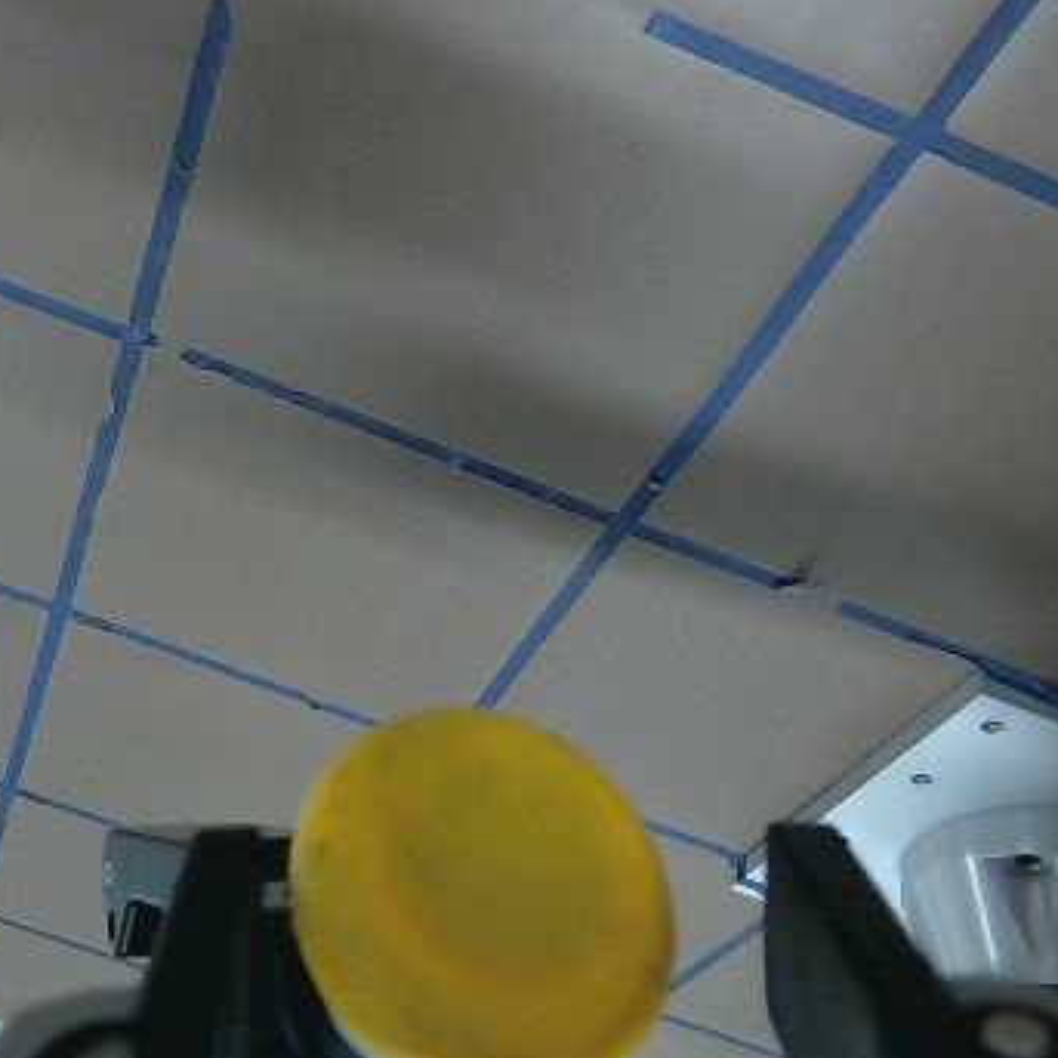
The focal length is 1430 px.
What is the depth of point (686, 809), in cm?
84.0
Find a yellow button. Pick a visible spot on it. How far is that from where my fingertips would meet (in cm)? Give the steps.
Where the fingertips would meet: at (509, 905), depth: about 16.0 cm
Yellow button: at (482, 905), depth: about 18.5 cm
Ahead = object depth - fingertip depth = 18.5 - 16.0 = 2.5 cm
Right of the fingertips: about -0.2 cm
Down from the fingertips: about 0.9 cm
Distance = sqrt(ahead^2 + right^2 + down^2) = sqrt(2.5^2 + (-0.2)^2 + 0.9^2) = 2.7 cm
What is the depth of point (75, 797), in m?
0.977
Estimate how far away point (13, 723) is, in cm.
91.8
